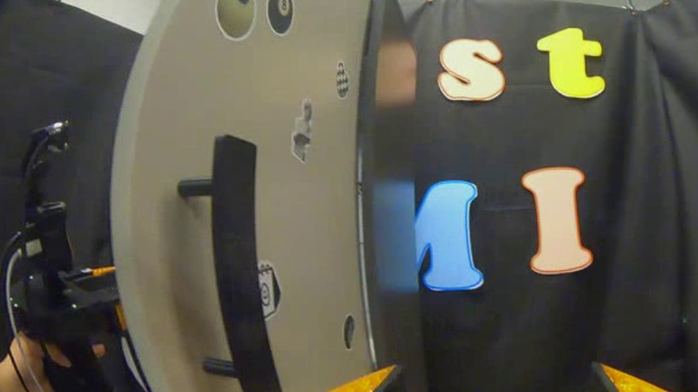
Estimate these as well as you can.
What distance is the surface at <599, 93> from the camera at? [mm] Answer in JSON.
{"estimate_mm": 832}

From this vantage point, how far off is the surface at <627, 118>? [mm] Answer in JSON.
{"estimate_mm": 782}

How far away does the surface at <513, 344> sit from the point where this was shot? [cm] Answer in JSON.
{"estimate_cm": 80.6}

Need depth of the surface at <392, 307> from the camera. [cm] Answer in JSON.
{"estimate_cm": 50.1}

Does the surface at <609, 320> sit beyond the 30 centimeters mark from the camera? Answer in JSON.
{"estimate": true}

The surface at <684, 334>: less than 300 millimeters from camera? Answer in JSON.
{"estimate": false}

